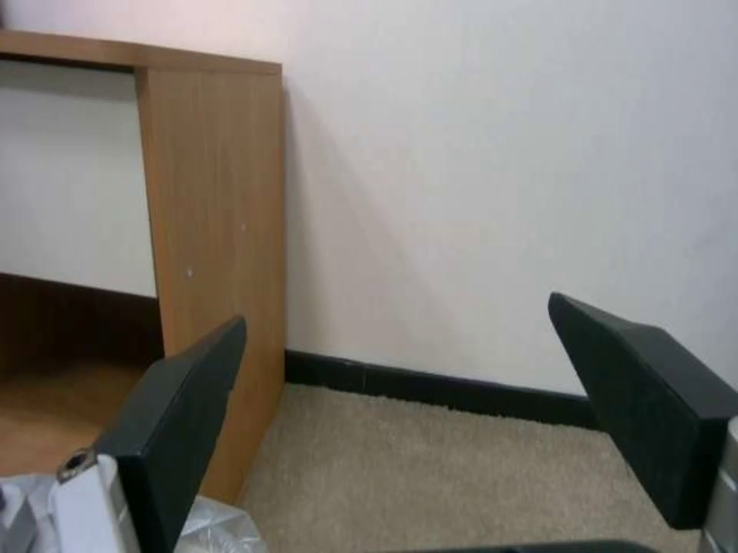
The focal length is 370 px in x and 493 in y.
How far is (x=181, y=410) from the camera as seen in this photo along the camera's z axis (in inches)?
3.36

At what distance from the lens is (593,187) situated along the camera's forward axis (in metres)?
0.56

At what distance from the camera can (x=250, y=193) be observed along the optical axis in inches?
19.16

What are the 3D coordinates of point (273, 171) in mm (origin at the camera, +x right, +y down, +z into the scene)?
(-145, -117, 558)

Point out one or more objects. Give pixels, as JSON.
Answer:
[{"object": "bag", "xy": [219, 530]}]

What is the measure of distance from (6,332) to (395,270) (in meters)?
0.59

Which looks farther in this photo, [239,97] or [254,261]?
[254,261]

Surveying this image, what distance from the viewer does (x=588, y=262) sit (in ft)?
1.95

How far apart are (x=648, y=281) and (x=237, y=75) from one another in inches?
25.26

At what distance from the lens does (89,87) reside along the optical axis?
287mm

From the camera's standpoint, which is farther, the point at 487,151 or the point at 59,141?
the point at 487,151

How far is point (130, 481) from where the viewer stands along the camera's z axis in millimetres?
72

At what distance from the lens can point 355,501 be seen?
0.54 metres

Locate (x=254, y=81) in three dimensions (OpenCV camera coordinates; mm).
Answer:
(-147, -185, 470)

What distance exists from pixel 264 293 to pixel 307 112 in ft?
0.72

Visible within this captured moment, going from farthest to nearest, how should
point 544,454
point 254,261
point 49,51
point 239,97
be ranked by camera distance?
point 544,454 → point 254,261 → point 239,97 → point 49,51

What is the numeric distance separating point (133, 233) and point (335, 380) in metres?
0.44

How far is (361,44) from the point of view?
548mm
